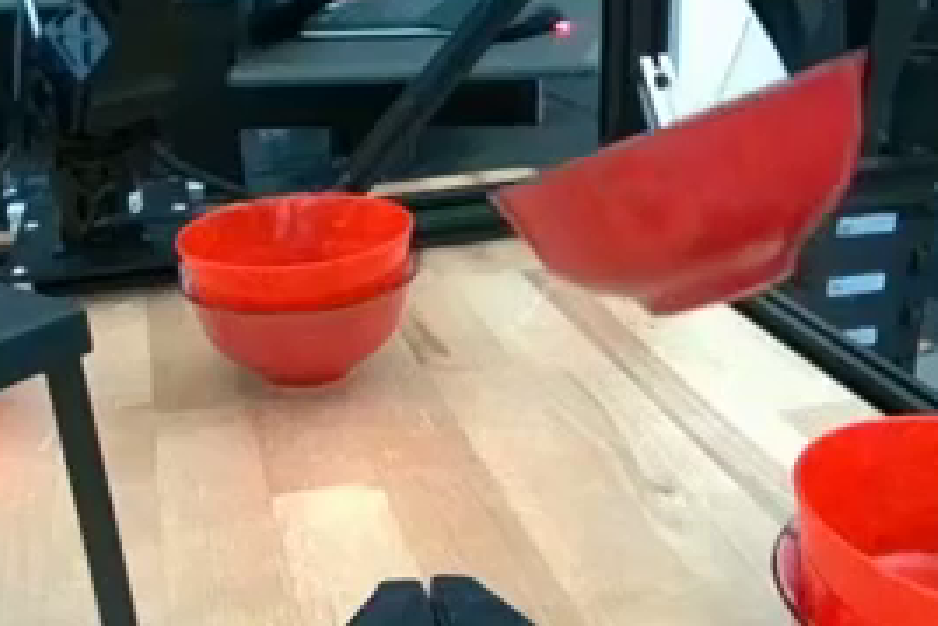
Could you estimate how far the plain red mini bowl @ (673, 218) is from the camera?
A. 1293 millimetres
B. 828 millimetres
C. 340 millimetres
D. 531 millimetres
C
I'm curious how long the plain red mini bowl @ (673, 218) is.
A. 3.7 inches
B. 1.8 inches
A
